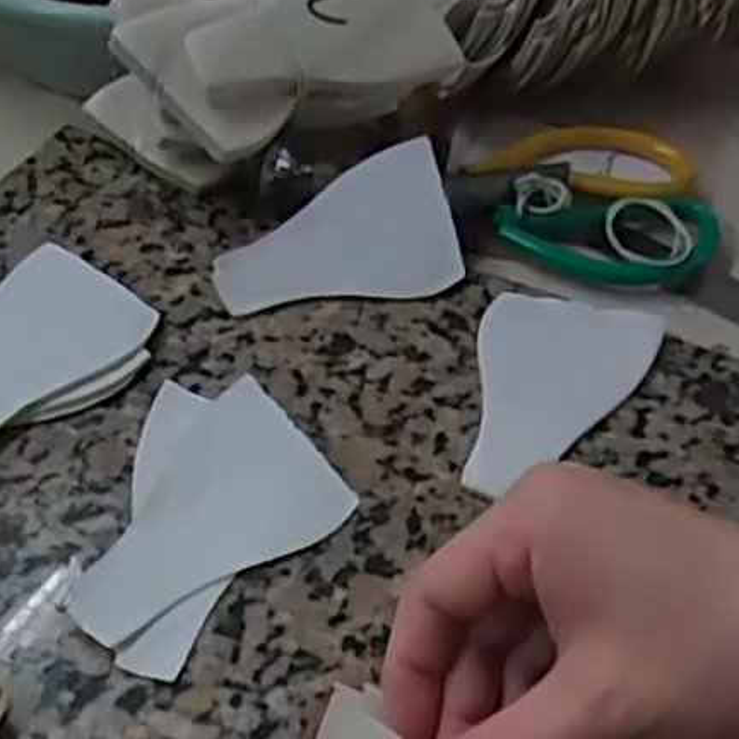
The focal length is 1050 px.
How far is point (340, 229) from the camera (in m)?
0.438
